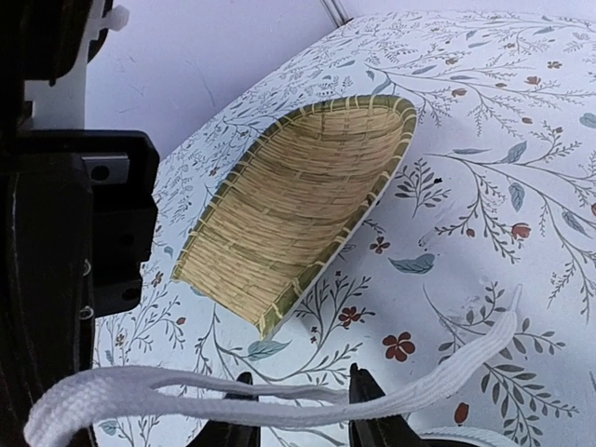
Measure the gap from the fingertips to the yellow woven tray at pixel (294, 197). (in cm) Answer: Around 18.2 centimeters.
